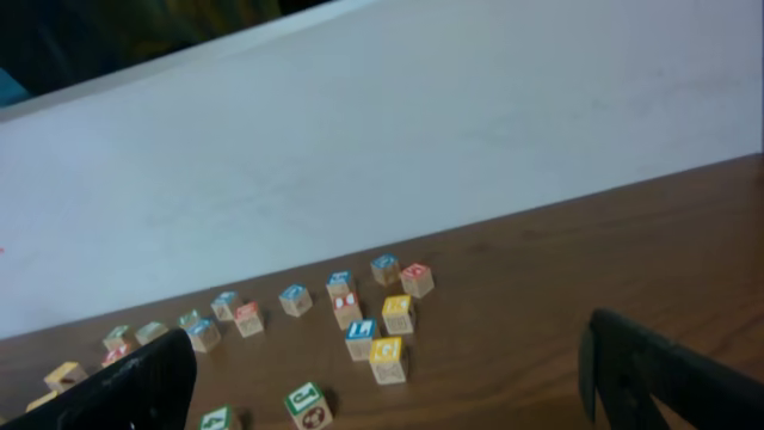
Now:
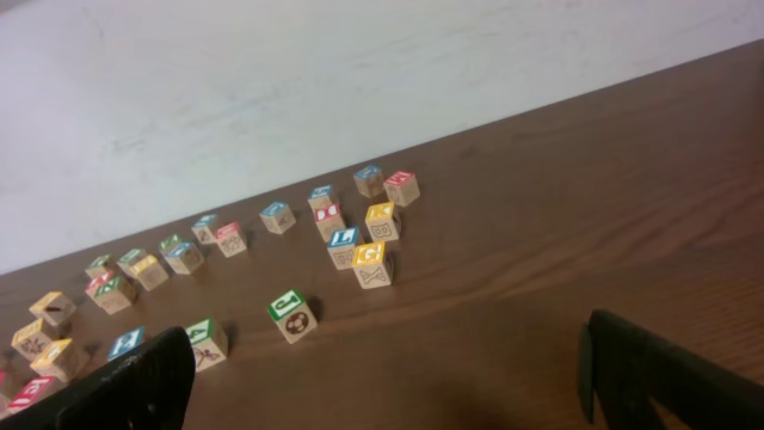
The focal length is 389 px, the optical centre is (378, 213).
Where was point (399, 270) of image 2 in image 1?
[414, 366]
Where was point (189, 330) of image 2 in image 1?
[207, 416]
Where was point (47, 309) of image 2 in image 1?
[61, 381]
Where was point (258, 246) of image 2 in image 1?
[274, 327]
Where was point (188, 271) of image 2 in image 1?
[204, 349]
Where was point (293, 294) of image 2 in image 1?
[311, 387]
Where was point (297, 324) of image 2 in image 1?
[314, 419]
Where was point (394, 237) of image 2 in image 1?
[409, 330]
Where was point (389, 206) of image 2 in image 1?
[406, 299]
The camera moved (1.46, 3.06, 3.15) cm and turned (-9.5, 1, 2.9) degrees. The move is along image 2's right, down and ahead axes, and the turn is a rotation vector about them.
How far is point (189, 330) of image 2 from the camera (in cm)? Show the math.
In image 1: (207, 416)
Lens distortion: small
Without the rotation = (207, 416) rotated by (9.5, -1, -2.9) degrees = (219, 349)
Shift in x = 219 − 189 = 30 px
Pixels from centre = 219 − 378 = -159 px
Depth = (focal length × move right − pixels from centre × move ahead) ÷ shift = (389 × 1.46 − (-159) × 3.15) ÷ 30 = (567.94 − (-500.85)) ÷ 30 = 1068.79 ÷ 30 = 35.6 cm
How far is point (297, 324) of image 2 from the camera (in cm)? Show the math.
In image 1: (314, 419)
Lens distortion: small
Without the rotation = (314, 419) rotated by (9.5, -1, -2.9) degrees = (320, 346)
Shift in x = 320 − 297 = 23 px
Pixels from centre = 320 − 378 = -58 px
Depth = (focal length × move right − pixels from centre × move ahead) ÷ shift = (389 × 1.46 − (-58) × 3.15) ÷ 23 = (567.94 − (-182.7)) ÷ 23 = 750.64 ÷ 23 = 32.6 cm
